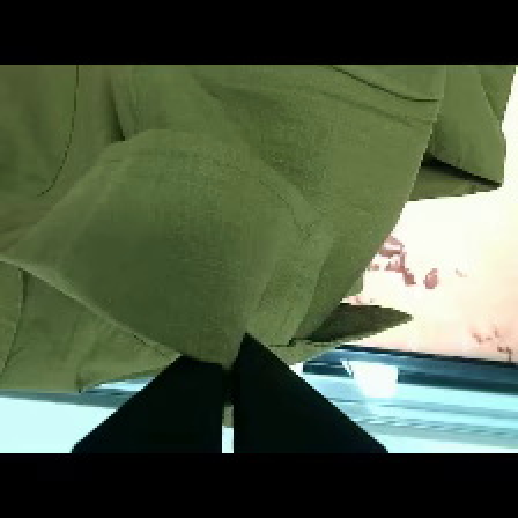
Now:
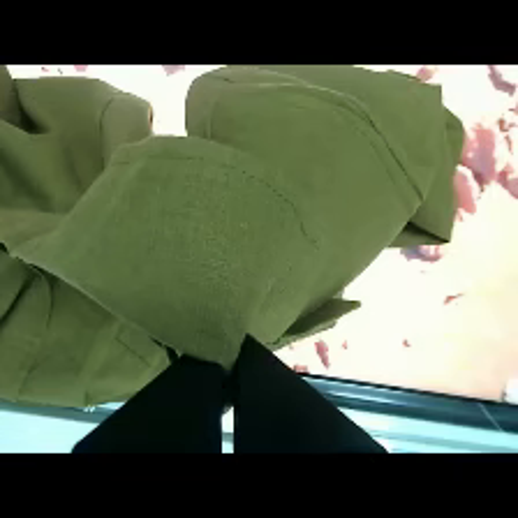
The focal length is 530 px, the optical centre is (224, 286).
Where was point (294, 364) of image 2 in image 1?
hidden
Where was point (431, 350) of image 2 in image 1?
[475, 312]
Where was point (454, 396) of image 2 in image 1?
[500, 362]
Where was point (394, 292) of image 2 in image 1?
[434, 248]
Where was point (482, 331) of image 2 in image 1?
out of view
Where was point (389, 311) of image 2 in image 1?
[428, 270]
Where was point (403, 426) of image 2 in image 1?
[441, 397]
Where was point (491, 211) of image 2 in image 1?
out of view
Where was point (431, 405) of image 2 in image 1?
[473, 373]
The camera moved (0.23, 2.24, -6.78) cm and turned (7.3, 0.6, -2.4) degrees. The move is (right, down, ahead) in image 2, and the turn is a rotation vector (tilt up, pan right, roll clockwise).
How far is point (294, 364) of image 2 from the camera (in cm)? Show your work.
Same point in image 1: hidden, so can't triangulate
Depth by eye ≈ 47.3 cm
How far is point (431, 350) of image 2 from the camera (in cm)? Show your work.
Same point in image 1: (475, 312)
Lens distortion: small
Without the rotation = (475, 312) rotated by (-7.3, -0.6, 2.4) degrees = (469, 391)
Parallax in y = 391 - 350 = 41 px
Pixels from centre = 391 - 286 = 105 px
Depth = (focal length * move down - pixels from centre * move ahead) / parallax = (530 * 2.24 - 105 * (-6.78)) / 41 = (1187.2 - (-711.9)) / 41 = 1899.1 / 41 = 46.3 cm
